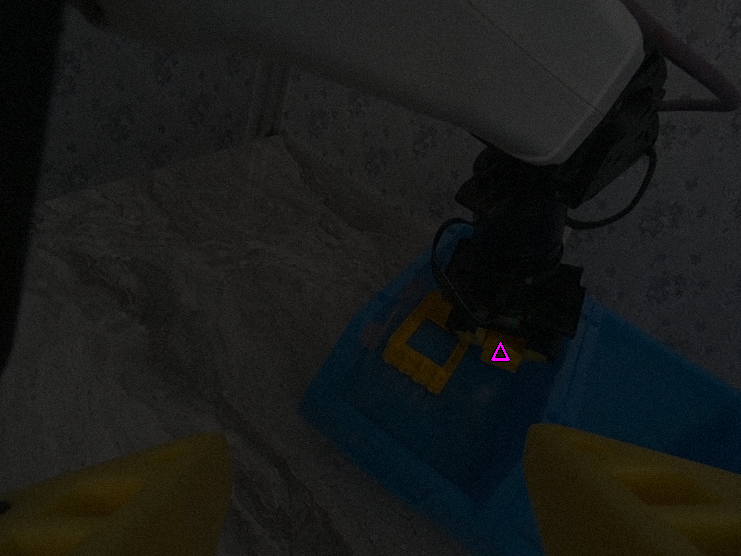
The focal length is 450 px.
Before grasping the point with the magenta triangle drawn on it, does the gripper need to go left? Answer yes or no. No.
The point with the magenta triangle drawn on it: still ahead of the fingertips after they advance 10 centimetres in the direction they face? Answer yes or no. Yes.
